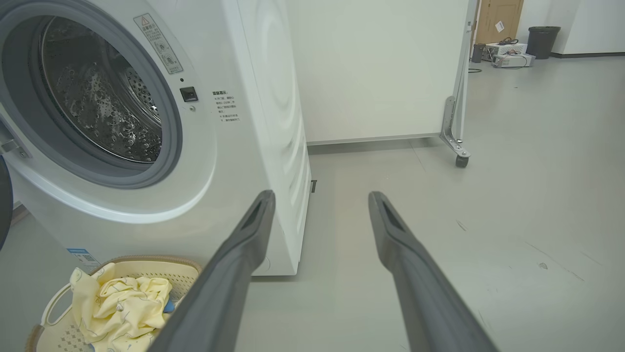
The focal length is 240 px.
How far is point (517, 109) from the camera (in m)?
1.210
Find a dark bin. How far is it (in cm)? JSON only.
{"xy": [543, 34], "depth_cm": 201.9}
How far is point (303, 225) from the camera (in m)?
0.648
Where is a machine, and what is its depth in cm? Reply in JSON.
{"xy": [153, 126], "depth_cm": 65.5}
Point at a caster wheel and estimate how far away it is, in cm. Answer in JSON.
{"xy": [461, 160], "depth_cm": 82.5}
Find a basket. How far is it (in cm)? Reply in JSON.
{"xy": [57, 335], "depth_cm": 38.3}
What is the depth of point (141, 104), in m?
0.640
